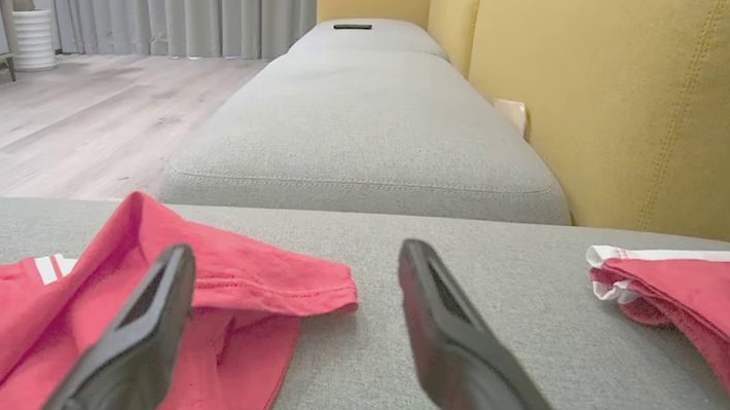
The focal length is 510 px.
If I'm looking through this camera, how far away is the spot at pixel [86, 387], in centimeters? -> 6.8 centimeters.
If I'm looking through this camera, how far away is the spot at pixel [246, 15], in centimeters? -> 363.0 centimeters.
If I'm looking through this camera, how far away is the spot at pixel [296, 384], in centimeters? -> 24.8 centimeters.
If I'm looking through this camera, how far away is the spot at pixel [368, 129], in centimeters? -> 75.0 centimeters.
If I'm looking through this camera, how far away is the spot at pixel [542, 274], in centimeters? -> 37.6 centimeters.
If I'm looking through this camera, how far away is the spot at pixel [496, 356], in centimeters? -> 7.7 centimeters.
